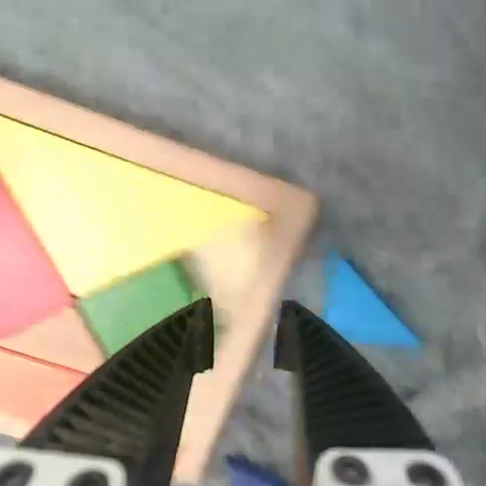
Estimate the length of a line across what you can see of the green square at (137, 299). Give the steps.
True size ≈ 4.1 cm
Opposite edges: (90, 330), (184, 269)
Size in the image = √((184 - 90)² + (330 - 269)²) = 112 px
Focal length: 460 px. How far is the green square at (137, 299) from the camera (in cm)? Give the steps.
Distance = focal length × true size / size in the image = 460 × 4.1 / 112 = 16.8 cm
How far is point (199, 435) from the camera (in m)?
0.18
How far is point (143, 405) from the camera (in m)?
0.09
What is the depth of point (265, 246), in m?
0.16
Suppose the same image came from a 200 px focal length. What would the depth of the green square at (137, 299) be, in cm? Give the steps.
Distance = focal length × true size / size in the image = 200 × 4.1 / 112 = 7.3 cm
